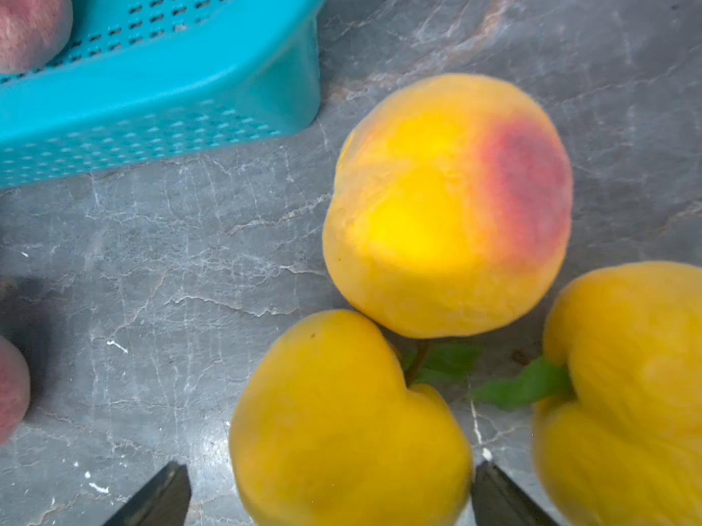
<question>So if I just push forward from here, do I pass within 0.036 metres of the yellow peach near [448, 223]?</question>
<answer>no</answer>
<question>Relative to the hand, does the teal basket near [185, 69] fall on the left or right? Reply in plain English.</question>
<answer>Measured against the claw, the teal basket lies left.</answer>
<question>Looking through the wrist camera, do I go up or down to face the teal basket head-on? Reply in plain English.</question>
<answer>Aiming the end effector at the teal basket requires, in the camera image, a move up.</answer>
<question>After going 0.02 metres forward, am I still short of the teal basket?</question>
<answer>no</answer>
